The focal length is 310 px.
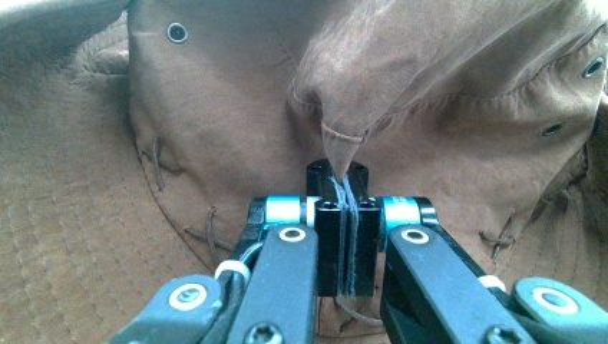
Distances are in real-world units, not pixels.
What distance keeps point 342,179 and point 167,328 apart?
7.3 cm

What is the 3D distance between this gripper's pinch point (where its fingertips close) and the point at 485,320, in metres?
0.066

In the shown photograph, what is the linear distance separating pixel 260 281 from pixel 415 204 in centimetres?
5.0

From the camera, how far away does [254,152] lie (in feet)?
0.594

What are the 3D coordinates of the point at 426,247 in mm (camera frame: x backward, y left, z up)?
(-74, -29, -18)

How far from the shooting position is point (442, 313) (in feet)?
0.182

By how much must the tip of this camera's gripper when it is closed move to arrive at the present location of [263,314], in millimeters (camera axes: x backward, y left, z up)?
(59, 17, -18)

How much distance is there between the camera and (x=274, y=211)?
0.291 feet

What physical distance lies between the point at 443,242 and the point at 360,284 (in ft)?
0.106

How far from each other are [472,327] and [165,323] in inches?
2.07

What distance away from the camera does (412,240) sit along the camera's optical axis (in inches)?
3.04

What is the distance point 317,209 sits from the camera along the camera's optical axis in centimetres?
8.8

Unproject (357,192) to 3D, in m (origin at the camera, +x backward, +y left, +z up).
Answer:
(-0.097, -0.017, -0.006)

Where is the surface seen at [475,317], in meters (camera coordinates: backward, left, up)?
(-0.054, -0.030, -0.026)

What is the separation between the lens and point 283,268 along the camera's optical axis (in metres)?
0.066

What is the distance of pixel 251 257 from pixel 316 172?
2.00 inches

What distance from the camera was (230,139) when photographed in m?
0.181

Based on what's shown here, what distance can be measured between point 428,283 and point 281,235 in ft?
0.114

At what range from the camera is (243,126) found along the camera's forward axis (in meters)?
0.182

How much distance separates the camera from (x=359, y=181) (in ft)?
0.354

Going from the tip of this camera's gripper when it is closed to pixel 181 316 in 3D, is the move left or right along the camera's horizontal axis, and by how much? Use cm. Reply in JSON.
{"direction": "left", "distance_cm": 3.1}
